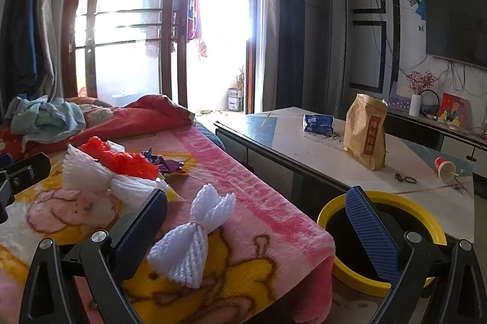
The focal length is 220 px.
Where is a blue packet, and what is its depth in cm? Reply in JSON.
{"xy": [317, 123], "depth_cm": 108.9}
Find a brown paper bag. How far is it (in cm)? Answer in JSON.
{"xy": [364, 136], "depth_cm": 71.1}
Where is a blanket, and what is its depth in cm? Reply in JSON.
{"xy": [270, 252], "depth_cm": 23.5}
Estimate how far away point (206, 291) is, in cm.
17.5
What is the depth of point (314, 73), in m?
2.25
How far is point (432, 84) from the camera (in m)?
1.52
